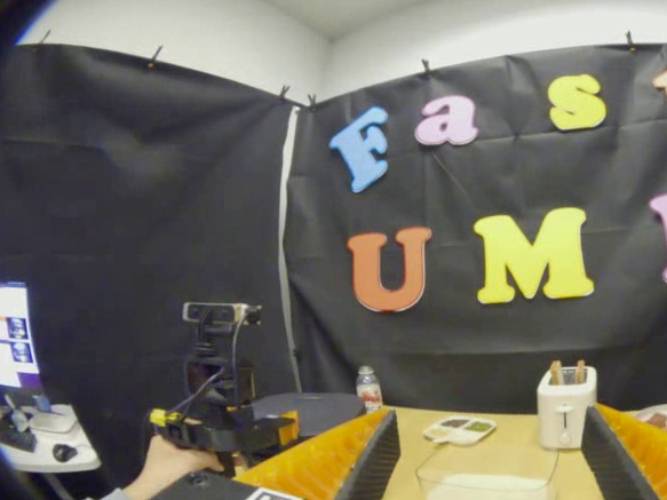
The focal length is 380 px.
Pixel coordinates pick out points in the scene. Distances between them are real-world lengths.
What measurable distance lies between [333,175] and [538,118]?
33.77 inches

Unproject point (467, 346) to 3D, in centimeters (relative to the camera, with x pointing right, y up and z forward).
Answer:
(40.3, -34.3, 105.1)

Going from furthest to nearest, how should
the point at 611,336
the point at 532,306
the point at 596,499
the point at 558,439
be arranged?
the point at 532,306
the point at 611,336
the point at 558,439
the point at 596,499

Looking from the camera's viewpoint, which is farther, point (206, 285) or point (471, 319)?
point (206, 285)

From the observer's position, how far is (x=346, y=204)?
4.786 feet

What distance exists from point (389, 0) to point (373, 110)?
4.451 ft

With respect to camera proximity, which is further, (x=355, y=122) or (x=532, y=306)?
(x=355, y=122)

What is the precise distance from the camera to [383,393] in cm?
119.9

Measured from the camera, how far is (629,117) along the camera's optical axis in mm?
838

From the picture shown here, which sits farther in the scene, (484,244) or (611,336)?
(484,244)

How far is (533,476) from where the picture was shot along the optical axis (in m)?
0.456

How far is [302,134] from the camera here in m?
1.686

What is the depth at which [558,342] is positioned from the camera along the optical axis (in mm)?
878

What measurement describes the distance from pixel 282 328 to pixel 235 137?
0.908 meters

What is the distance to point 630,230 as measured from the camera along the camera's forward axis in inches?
31.21

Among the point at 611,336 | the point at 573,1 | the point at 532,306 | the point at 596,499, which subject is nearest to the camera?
the point at 596,499

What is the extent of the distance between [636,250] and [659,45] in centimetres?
98.1

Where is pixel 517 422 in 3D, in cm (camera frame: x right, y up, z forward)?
(44.9, -53.0, 78.4)

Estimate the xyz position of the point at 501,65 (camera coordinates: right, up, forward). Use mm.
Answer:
(577, 846, 1177)

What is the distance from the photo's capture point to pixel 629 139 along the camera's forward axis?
32.76 inches

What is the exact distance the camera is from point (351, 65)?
2.038 meters

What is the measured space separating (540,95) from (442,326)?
999 mm

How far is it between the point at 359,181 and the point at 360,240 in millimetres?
276
